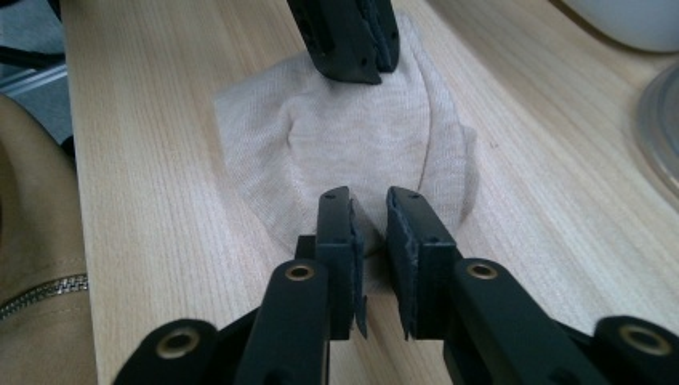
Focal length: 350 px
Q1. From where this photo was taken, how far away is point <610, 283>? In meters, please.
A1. 0.107 meters

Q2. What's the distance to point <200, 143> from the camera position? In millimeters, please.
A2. 148 millimeters

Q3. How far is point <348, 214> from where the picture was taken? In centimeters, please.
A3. 7.7 centimeters

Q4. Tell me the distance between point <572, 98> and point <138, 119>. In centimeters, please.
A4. 18.4 centimeters

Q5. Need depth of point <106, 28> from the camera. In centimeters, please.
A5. 18.7 centimeters

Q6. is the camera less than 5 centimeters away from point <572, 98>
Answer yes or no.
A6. no

